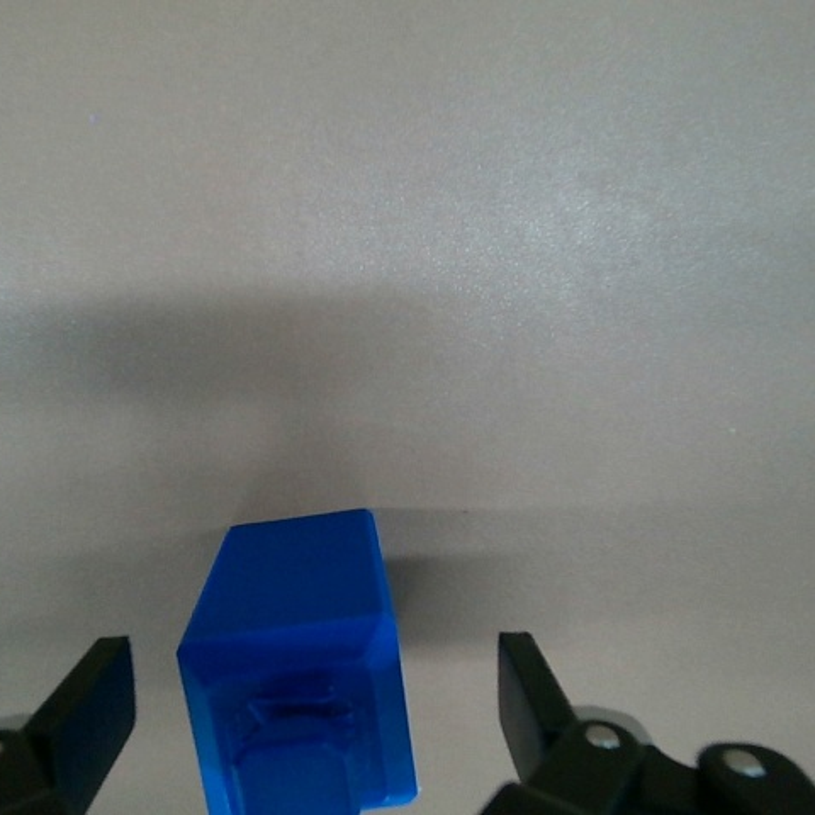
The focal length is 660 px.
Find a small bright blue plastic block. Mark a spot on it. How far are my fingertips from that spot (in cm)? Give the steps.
Where the fingertips would meet: pixel (321, 633), depth: about 15.5 cm
Small bright blue plastic block: pixel (289, 654), depth: about 13.7 cm
Ahead = object depth - fingertip depth = 13.7 - 15.5 = -1.8 cm
Right of the fingertips: about -0.6 cm
Down from the fingertips: about -0.2 cm
Distance = sqrt(ahead^2 + right^2 + down^2) = sqrt((-1.8)^2 + (-0.6)^2 + (-0.2)^2) = 1.9 cm
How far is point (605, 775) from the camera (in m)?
0.088
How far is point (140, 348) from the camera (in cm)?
19.3
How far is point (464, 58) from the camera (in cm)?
17.9
